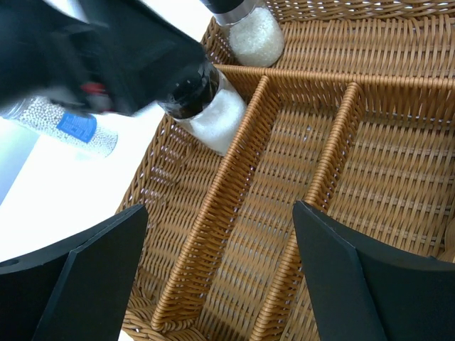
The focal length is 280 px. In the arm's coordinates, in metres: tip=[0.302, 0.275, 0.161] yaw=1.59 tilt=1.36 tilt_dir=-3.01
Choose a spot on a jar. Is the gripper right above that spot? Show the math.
Jar: pixel (247, 23)
Spot straight below the gripper: (292, 250)
Gap right in the picture ≈ 0.002 m
Gap up in the picture ≈ 0.214 m
Picture right, in the arm's axes = (cos(yaw), sin(yaw)) = (cos(1.59), sin(1.59)) = (-0.019, 1.000)
Picture up, in the arm's axes = (-sin(yaw), cos(yaw)) = (-1.000, -0.019)
Move = gap right · picture right + gap up · picture up = 0.002 · (-0.019, 1.000) + 0.214 · (-1.000, -0.019) = (-0.214, -0.002) m
Target = tip + move = (0.302, 0.275) + (-0.214, -0.002) = (0.088, 0.273) m
Length of the move = √((-0.214)² + (-0.002)²) = 0.214 m
Lined up (within 0.02 m)? 0.214 ≥ 0.02, so no
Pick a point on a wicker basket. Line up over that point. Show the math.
Wicker basket: pixel (346, 131)
Spot straight below the gripper: (292, 250)
Gap right in the picture ≈ 0.068 m
Gap up in the picture ≈ 0.084 m
Picture right, in the arm's axes = (cos(yaw), sin(yaw)) = (cos(1.59), sin(1.59)) = (-0.019, 1.000)
Picture up, in the arm's axes = (-sin(yaw), cos(yaw)) = (-1.000, -0.019)
Move = gap right · picture right + gap up · picture up = 0.068 · (-0.019, 1.000) + 0.084 · (-1.000, -0.019) = (-0.085, 0.066) m
Target = tip + move = (0.302, 0.275) + (-0.085, 0.066) = (0.217, 0.341) m
Length of the move = √((-0.085)² + 0.066²) = 0.108 m
Lined up to begin with (within 0.02 m)? 0.108 ≥ 0.02, so no
